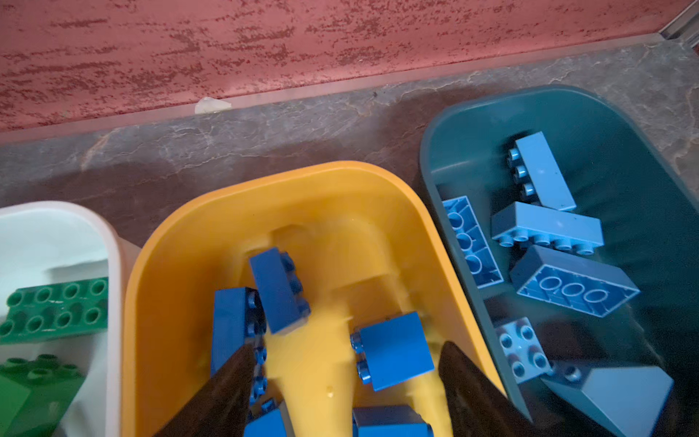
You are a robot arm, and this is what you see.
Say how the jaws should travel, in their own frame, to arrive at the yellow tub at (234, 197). 64 mm to the left, then 33 mm up, then 73 mm forward.
